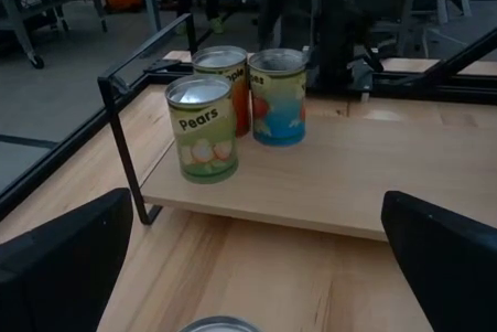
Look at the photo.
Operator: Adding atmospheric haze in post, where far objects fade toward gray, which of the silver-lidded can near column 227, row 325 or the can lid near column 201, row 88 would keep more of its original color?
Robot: the silver-lidded can
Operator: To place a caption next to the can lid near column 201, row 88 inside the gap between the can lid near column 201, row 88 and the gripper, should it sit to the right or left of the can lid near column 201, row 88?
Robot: right
